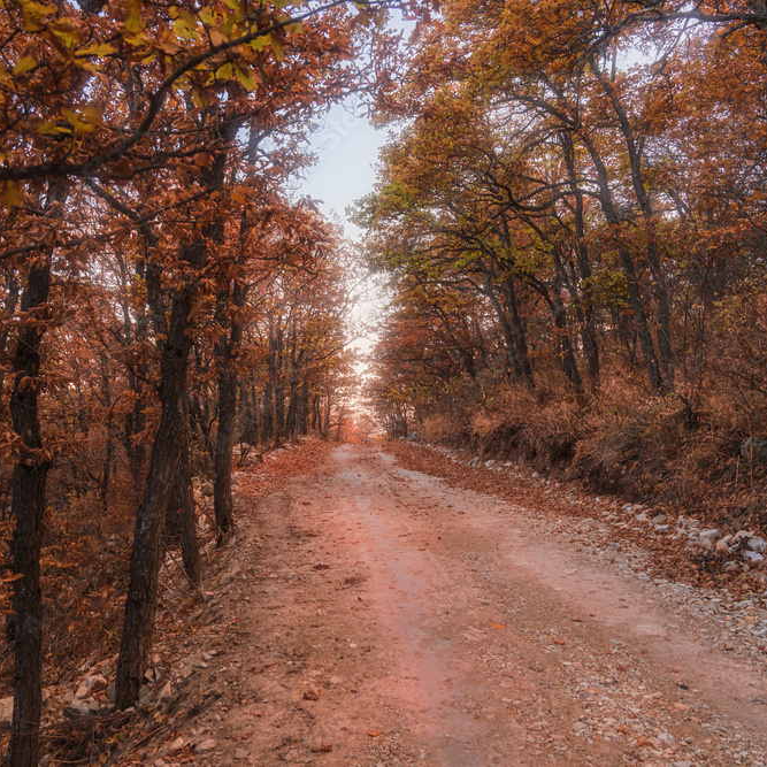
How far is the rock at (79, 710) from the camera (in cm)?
508.2
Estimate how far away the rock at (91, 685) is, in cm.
529.7
